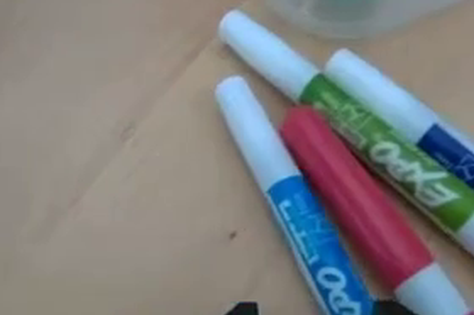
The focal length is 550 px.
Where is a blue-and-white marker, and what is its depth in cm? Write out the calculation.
Position in the image: (324, 263)
Endpoints: (295, 255), (336, 234)
Apparent size = sqrt((336 - 295)**2 + (255 - 234)**2) = 46 px
Physical size ~ 1.0 cm
Depth = focal length * physical size / apparent size = 550 * 1.0 / 46 = 12.0 cm
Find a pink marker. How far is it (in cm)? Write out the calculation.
Position in the image: (369, 219)
Endpoints: (369, 262), (412, 229)
Apparent size = sqrt((412 - 369)**2 + (262 - 229)**2) = 54 px
Physical size ~ 1.2 cm
Depth = focal length * physical size / apparent size = 550 * 1.2 / 54 = 12.2 cm
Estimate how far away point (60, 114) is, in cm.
13.8
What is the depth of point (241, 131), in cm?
13.2
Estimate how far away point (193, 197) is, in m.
0.132
